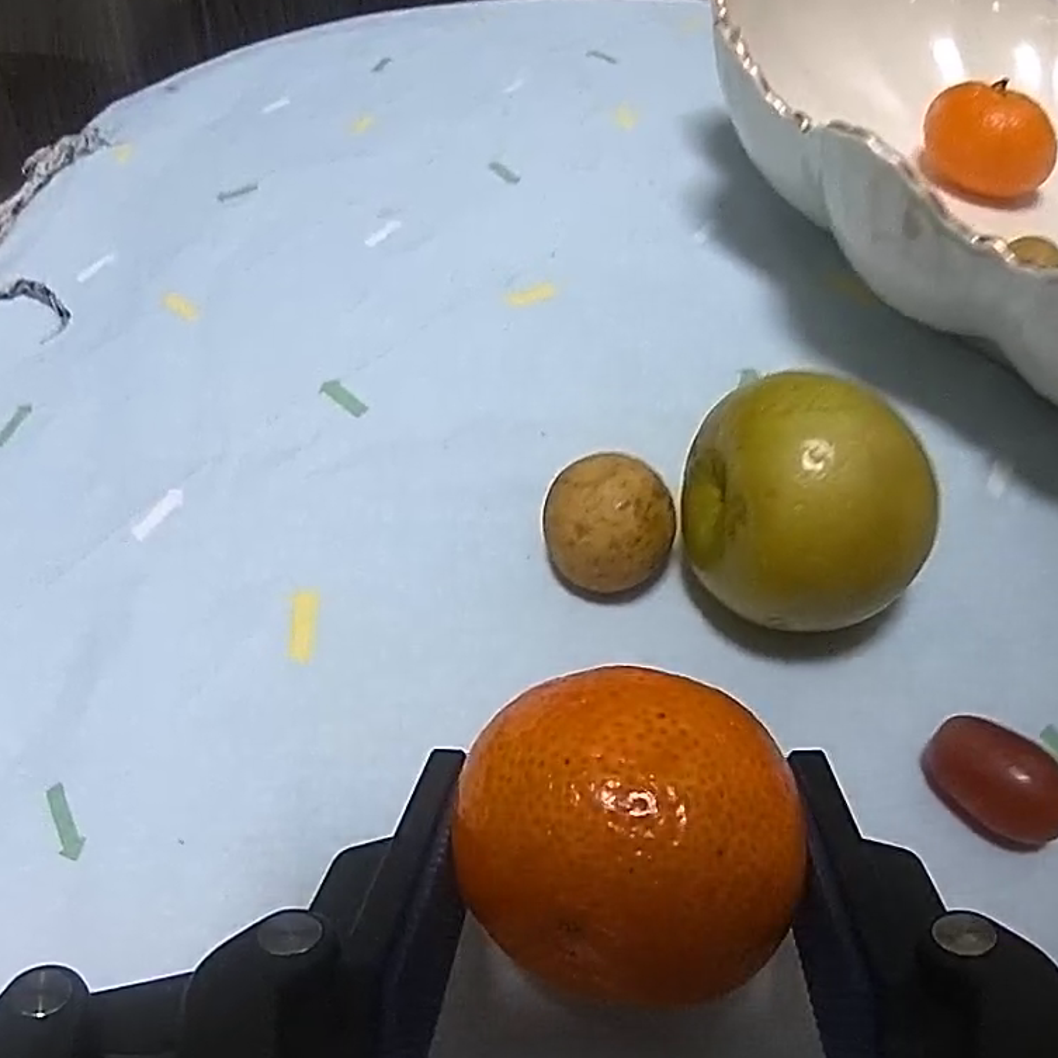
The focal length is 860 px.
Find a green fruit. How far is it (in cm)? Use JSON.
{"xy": [811, 493], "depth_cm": 13.6}
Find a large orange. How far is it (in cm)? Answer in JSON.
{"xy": [631, 829], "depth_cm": 8.6}
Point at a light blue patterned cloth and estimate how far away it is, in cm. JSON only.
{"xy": [194, 557], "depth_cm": 16.7}
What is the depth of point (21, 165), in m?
0.353
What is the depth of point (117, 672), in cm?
15.0
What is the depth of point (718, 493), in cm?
14.5
